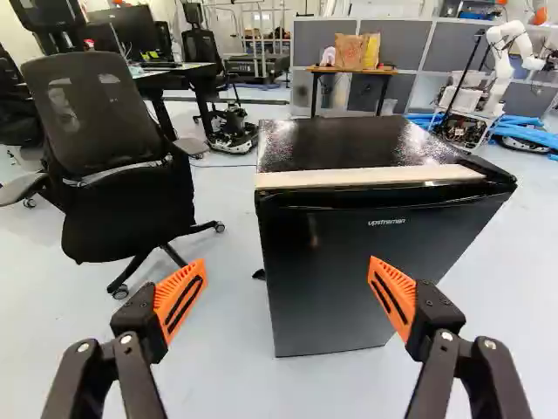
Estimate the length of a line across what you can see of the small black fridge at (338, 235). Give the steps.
True span ~ 44.6 cm
Edges: (260, 239), (482, 228)
Span in pixels = sqrt((482 - 260)**2 + (239 - 228)**2) = 222 px
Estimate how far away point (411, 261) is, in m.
0.465
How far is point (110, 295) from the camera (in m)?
1.021
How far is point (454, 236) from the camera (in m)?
0.421
